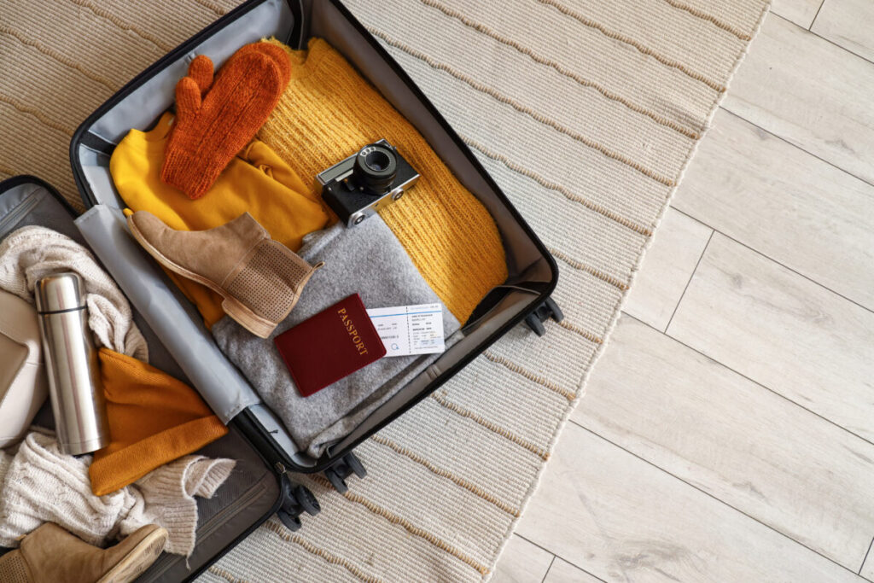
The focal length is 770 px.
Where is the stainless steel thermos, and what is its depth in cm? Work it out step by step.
Pixel: (72, 364)
Opposite edges: (56, 275), (85, 452)
Apparent span = √((85 − 56)² + (452 − 275)²) = 179 px
Actual span ≈ 22.3 cm
Distance from the camera = focal length × actual span ÷ apparent span = 770 × 22.3 ÷ 179 = 95.9 cm
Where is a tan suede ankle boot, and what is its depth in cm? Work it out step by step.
Pixel: (230, 266)
Opposite edges: (128, 219), (299, 296)
Apparent span = √((299 − 128)² + (296 − 219)²) = 188 px
Actual span ≈ 23.8 cm
Distance from the camera = focal length × actual span ÷ apparent span = 770 × 23.8 ÷ 188 = 97.5 cm
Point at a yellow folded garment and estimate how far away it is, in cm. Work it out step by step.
Pixel: (416, 217)
Opposite edges: (265, 41), (493, 285)
Apparent span = √((493 − 265)² + (285 − 41)²) = 334 px
Actual span ≈ 46.2 cm
Distance from the camera = focal length × actual span ÷ apparent span = 770 × 46.2 ÷ 334 = 106.5 cm
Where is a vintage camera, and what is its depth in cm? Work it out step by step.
Pixel: (366, 182)
Opposite edges: (326, 202), (406, 160)
Apparent span = √((406 − 326)² + (202 − 160)²) = 90 px
Actual span ≈ 12.0 cm
Distance from the camera = focal length × actual span ÷ apparent span = 770 × 12.0 ÷ 90 = 102.7 cm
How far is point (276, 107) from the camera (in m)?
1.07
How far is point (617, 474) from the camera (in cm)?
116.3
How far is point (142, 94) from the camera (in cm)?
103.5
